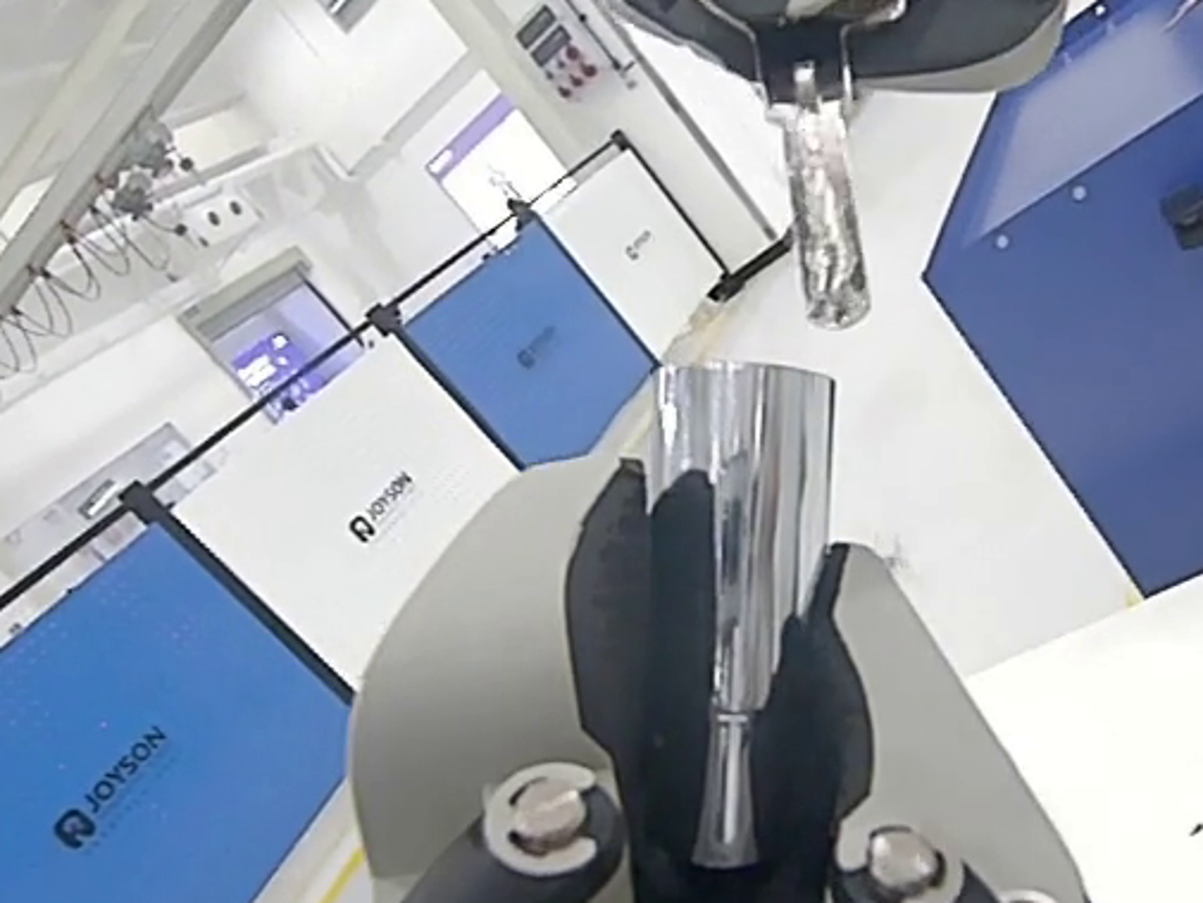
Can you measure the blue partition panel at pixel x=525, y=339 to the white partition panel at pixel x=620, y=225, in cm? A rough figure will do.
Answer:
126
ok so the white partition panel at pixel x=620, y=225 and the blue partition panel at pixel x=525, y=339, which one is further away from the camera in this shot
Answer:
white partition panel
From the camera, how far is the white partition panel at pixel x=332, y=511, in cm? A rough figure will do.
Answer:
385
